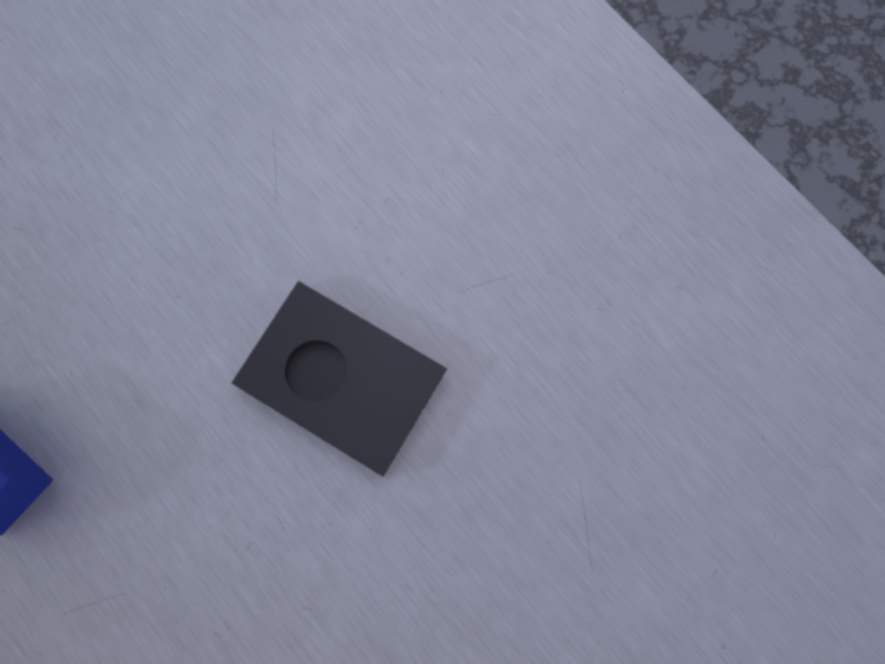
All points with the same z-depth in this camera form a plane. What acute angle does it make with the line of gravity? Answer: 77 degrees
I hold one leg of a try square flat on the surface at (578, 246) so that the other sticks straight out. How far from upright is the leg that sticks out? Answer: 0 degrees
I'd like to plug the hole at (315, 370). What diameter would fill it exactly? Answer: 1.2 in
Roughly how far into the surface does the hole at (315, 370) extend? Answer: 0.4 in
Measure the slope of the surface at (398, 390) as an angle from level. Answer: 0 degrees
